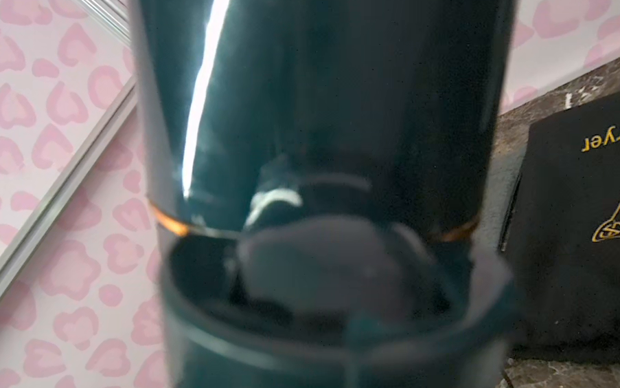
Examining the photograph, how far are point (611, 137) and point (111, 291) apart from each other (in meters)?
0.705

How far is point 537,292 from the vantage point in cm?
38.2

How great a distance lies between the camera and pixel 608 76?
0.500 meters

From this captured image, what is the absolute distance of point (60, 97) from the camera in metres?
0.781

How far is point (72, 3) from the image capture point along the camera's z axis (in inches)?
32.51

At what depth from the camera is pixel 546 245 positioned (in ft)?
1.332

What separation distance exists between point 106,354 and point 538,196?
0.660 meters

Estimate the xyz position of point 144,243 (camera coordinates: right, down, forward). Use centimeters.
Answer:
(-28.5, 8.3, 79.5)

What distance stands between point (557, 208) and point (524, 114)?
190 mm

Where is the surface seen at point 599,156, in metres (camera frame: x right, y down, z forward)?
(0.251, -0.027, 0.411)

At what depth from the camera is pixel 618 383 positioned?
29.6cm

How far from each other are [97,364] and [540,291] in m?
0.654

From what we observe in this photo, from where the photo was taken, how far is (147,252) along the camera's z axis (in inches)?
31.28

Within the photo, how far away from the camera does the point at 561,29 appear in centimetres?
55.5

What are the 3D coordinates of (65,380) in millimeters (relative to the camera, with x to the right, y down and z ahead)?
(-381, 270, 682)

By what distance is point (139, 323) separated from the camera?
0.757m
